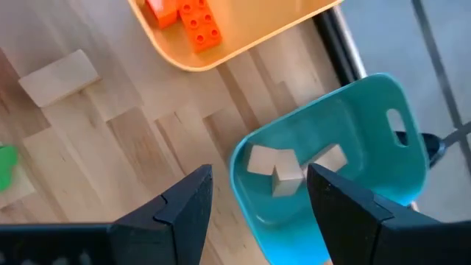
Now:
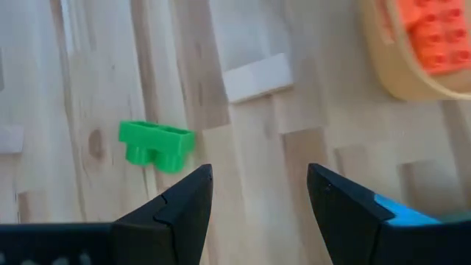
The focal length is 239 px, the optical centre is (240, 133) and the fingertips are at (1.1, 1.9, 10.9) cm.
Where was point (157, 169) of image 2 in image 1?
out of view
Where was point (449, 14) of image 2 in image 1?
[197, 2]
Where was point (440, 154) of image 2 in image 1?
[226, 103]
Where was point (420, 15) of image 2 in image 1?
[177, 6]
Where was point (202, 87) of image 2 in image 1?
[2, 97]
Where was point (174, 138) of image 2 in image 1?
out of view
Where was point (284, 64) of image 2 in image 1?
[85, 60]
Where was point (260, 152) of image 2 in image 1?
[92, 141]
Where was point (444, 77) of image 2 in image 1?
[209, 50]
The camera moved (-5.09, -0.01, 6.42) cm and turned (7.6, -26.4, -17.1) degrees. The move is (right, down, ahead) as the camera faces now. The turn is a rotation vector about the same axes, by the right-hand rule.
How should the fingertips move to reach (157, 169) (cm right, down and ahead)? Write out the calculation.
Match in image 1: out of view, so can't triangulate
Depth ≈ 24.8 cm
Right of the camera = (x − centre x) × depth / focal length = (157 − 240) × 24.8 / 239 = -8.6 cm
Down from the camera = (y − centre y) × depth / focal length = (169 − 133) × 24.8 / 239 = 3.7 cm
From the fingertips = (right, down, depth) − fingertips = (-8.6, 3.7, 24.8) − (1.1, 1.9, 10.9) = (-9.7, 1.8, 13.9) cm
Between the fingers? no
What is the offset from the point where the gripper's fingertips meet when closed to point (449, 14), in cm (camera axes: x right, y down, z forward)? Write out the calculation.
Match in image 1: (197, 2)
Lens distortion: small
Corrected for the turn = (197, 2) rotated by (-7.6, 26.4, 17.1) degrees = (344, 44)
Disparity in x = 344 − 449 = -105 px
Pixels from centre = 344 − 240 = 104 px
Depth = (focal length × move right − pixels from centre × move ahead) / disparity = (239 × (-5.09) − 104 × 6.42) / (-105) = (-1216.51 − 667.68) / (-105) = -1884.19 / (-105) = 17.9 cm
Right of the camera ≈ 15.8 cm
Down from the camera ≈ -8.9 cm
From the fingertips = (right, down, depth) − fingertips = (15.8, -8.9, 17.9) − (1.1, 1.9, 10.9) = (14.7, -10.8, 7.0) cm
Between the fingers? no
